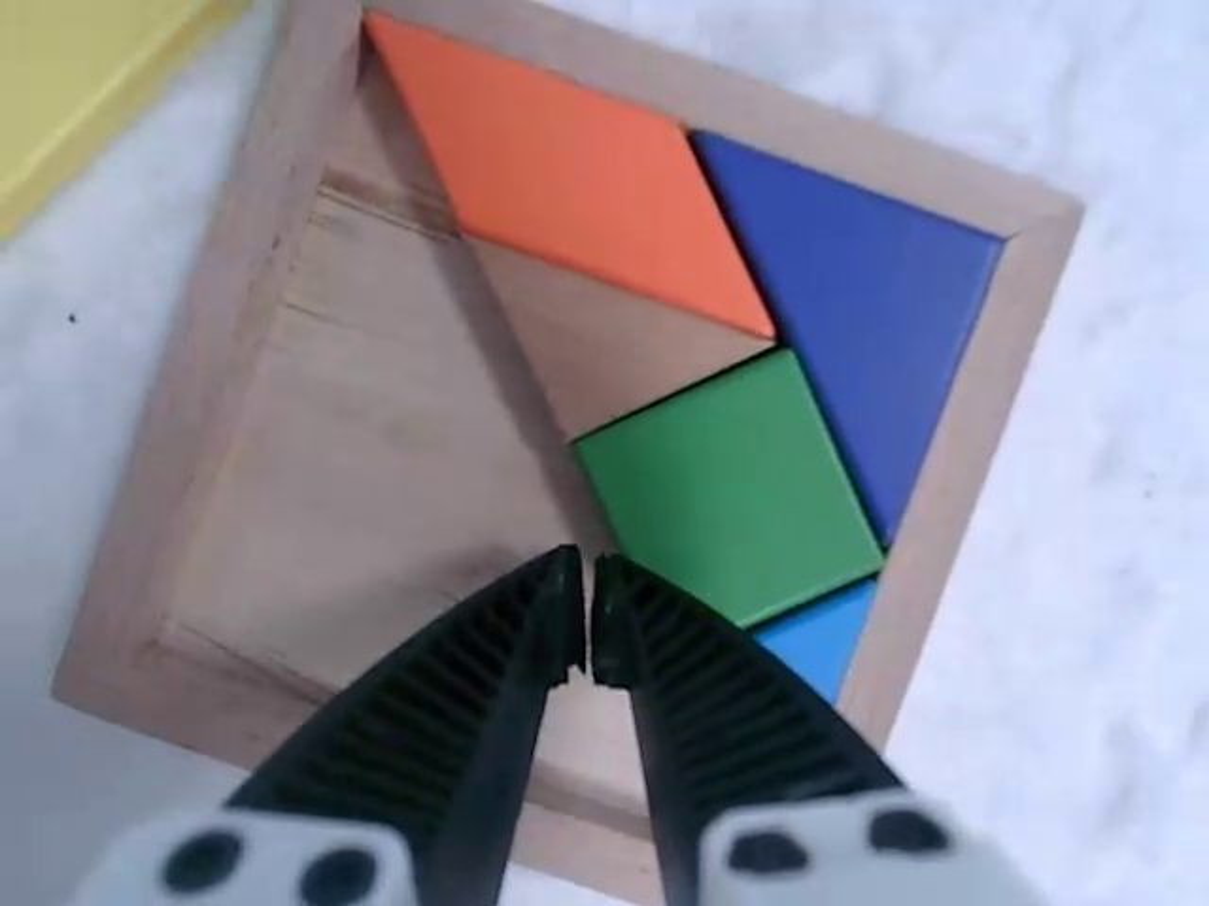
Q1. gripper aperture needed for the green square? [mm] Number only.
A1. 34

Q2. Compute the norm of the vector from the green square @ column 728, row 482 to the dark blue triangle @ column 860, row 304. [mm] Number only.
A2. 32

Q3. What distance is the green square from the camera at? [mm] Number only.
A3. 126

